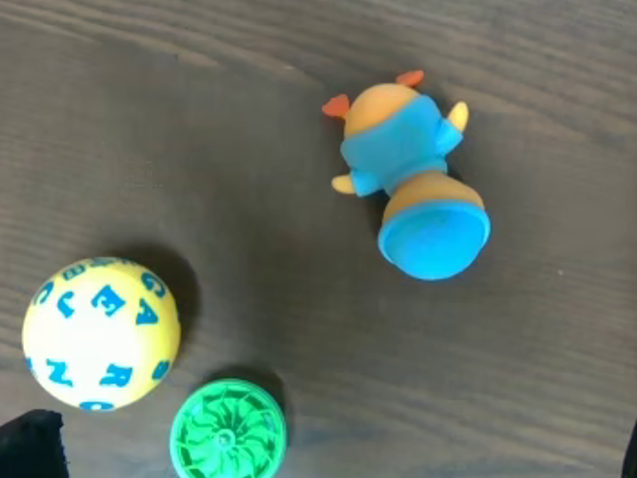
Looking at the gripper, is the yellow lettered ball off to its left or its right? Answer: left
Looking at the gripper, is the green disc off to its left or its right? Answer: left
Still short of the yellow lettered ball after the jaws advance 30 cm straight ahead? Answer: no
